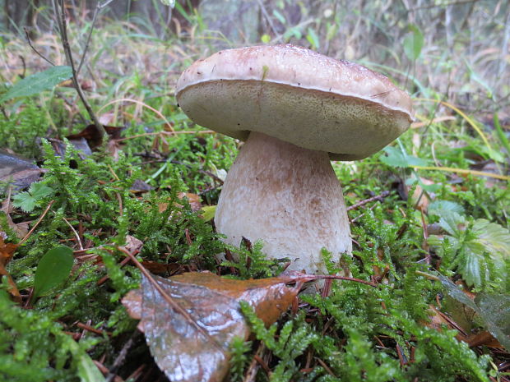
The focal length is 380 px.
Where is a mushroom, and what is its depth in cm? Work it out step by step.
Position in the image: (291, 141)
Endpoints: (278, 46), (308, 271)
Apparent span = sqrt((308 - 278)^2 + (271 - 46)^2) = 227 px
Real span ≈ 10.6 cm
Distance from the camera = focal length * real span / apparent span = 380 * 10.6 / 227 = 17.7 cm
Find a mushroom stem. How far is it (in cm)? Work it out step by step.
Position in the image: (284, 202)
Endpoints: (236, 159), (350, 251)
Apparent span = sqrt((350 - 236)^2 + (251 - 159)^2) = 146 px
Real span ≈ 7.7 cm
Distance from the camera = focal length * real span / apparent span = 380 * 7.7 / 146 = 20.0 cm
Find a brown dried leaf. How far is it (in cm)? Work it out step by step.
Position in the image: (96, 135)
Endpoints: (66, 137), (123, 129)
Apparent span = sqrt((123 - 66)^2 + (137 - 129)^2) = 58 px
Real span ≈ 4.6 cm
Distance from the camera = focal length * real span / apparent span = 380 * 4.6 / 58 = 30.1 cm
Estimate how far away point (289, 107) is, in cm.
15.4
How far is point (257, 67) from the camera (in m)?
0.149
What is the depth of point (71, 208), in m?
0.210
